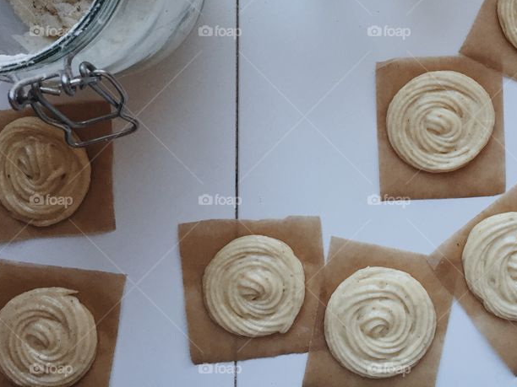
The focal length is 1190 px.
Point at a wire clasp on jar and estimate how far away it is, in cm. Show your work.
Pixel: (71, 88)
Edge pixels: (10, 89), (137, 120)
Size in the image = sqrt((137 - 10)^2 + (120 - 89)^2) = 131 px
Physical size ≈ 7.0 cm
Depth = focal length * physical size / size in the image = 1190 * 7.0 / 131 = 63.6 cm
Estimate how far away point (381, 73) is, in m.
0.731
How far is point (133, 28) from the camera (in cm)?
65.2
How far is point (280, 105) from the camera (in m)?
0.731
